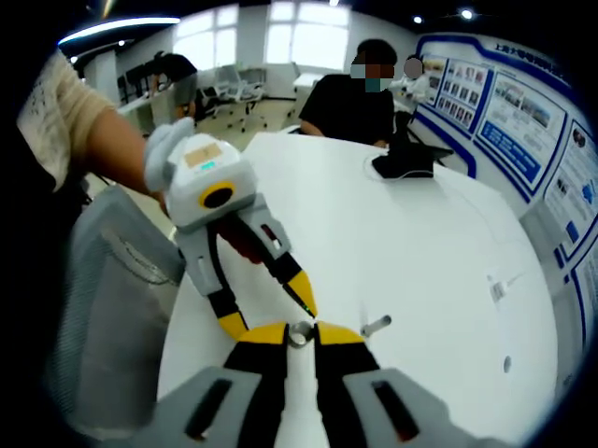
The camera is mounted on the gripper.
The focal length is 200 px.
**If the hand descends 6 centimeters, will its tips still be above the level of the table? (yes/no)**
yes

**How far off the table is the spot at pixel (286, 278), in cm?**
Its height is 8.3 centimeters.

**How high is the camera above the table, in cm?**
It's 24.3 centimeters up.

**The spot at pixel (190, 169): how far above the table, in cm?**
It's 17.8 centimeters up.

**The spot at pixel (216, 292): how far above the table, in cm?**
Its height is 9.0 centimeters.

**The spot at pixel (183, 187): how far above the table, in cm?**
It's 17.3 centimeters up.

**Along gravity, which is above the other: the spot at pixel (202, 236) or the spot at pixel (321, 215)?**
It's the spot at pixel (202, 236).

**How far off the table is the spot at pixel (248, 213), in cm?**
It's 11.4 centimeters up.

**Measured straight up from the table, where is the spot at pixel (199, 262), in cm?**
It's 10.2 centimeters up.

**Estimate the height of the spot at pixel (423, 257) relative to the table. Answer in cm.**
It's 0.0 centimeters up.

